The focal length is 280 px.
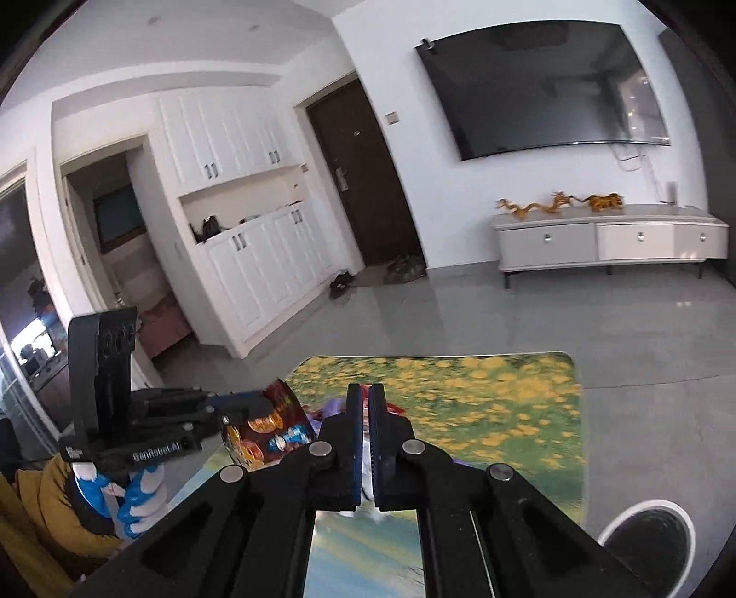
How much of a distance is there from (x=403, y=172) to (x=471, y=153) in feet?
1.748

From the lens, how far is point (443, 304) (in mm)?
1721

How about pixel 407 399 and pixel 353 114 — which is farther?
pixel 353 114

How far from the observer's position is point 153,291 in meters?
2.826

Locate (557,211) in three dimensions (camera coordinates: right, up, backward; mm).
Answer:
(1165, 652, -1318)

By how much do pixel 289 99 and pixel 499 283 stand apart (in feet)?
8.663

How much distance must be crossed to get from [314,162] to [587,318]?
267.7cm

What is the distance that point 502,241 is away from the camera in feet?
4.757

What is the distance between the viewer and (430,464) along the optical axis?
0.071m

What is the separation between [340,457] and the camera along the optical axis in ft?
0.252

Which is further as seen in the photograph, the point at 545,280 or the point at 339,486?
the point at 545,280

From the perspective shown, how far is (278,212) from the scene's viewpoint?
2335mm

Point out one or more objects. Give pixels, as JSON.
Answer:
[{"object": "white-rimmed trash bin", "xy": [644, 548]}]

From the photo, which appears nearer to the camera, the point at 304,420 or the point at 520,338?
the point at 304,420

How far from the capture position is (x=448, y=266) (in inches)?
80.08

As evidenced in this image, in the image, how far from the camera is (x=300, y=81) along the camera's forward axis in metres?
2.003

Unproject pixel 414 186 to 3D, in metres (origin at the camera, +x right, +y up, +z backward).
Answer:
(0.358, 0.945, -1.825)

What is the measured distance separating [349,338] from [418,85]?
1.771 metres
